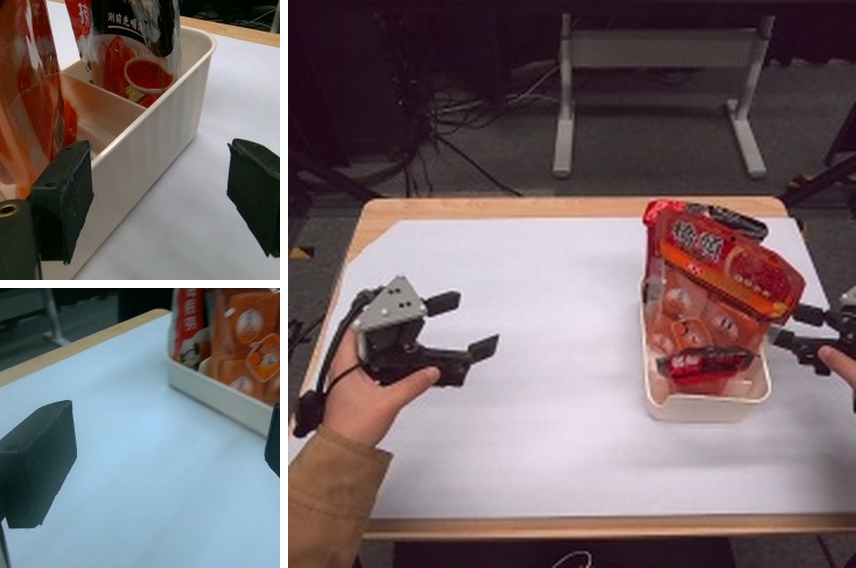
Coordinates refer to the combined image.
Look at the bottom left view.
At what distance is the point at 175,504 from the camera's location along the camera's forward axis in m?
0.254

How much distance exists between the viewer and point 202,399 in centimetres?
35.6

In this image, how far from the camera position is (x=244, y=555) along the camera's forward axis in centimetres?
21.8

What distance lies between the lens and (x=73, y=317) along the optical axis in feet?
7.199

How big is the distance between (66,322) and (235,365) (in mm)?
2106

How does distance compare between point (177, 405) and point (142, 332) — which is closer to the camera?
point (177, 405)

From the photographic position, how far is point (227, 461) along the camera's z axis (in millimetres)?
293

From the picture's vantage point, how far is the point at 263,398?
1.105 feet

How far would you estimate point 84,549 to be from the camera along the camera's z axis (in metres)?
0.224

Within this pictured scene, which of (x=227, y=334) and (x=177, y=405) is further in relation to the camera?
(x=177, y=405)

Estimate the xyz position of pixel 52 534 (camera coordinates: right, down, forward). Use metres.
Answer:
(-0.079, 0.097, 0.234)

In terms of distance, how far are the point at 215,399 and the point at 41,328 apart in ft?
6.916

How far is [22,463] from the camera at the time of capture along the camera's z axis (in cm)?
7.0

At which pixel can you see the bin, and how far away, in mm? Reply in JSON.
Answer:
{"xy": [223, 395], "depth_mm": 322}

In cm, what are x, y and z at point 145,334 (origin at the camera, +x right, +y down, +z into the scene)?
(1.2, -19.8, 53.2)

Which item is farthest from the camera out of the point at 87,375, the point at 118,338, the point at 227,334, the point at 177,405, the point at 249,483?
the point at 118,338

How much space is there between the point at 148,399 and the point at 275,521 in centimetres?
22.6
